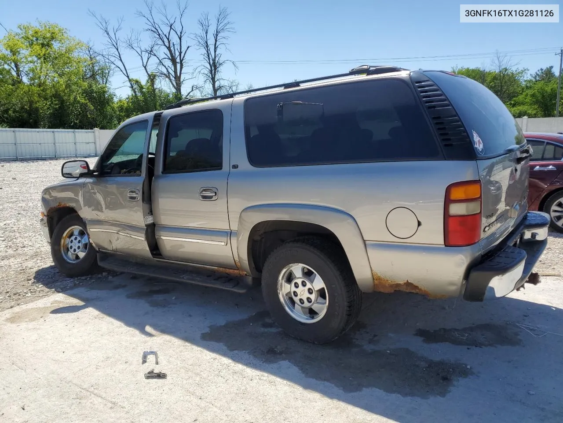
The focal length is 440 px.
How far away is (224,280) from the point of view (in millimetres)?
4289

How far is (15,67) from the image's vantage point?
41500 mm

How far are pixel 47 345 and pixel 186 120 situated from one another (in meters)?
2.42

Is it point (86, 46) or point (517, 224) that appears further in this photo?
point (86, 46)

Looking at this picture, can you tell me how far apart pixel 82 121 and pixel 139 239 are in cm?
4124

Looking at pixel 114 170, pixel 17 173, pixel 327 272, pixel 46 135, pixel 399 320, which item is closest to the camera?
pixel 327 272

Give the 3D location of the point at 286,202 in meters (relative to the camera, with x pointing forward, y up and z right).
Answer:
(3.51, 0.08, 0.04)

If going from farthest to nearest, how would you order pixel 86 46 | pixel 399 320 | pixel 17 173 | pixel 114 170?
pixel 86 46
pixel 17 173
pixel 114 170
pixel 399 320

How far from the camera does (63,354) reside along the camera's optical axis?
12.0 feet

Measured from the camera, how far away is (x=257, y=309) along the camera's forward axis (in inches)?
177

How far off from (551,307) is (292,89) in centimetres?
323

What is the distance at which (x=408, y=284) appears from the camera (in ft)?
10.1

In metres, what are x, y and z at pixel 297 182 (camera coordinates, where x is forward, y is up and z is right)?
(3.45, 0.23, 0.13)

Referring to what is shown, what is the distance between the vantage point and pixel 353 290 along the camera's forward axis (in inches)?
135

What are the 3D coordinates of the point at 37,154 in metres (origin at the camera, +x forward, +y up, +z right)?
(29.77, 3.87, -16.60)

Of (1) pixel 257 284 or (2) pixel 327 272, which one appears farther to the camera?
(1) pixel 257 284

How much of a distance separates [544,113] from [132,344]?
2262 inches

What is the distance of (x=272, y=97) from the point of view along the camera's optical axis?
3.77m

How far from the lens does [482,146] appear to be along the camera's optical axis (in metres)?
2.96

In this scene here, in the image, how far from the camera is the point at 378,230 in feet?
10.1

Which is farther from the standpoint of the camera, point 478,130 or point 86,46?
point 86,46

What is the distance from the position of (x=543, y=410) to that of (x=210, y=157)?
3198 millimetres

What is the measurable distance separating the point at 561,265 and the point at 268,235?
3954 millimetres
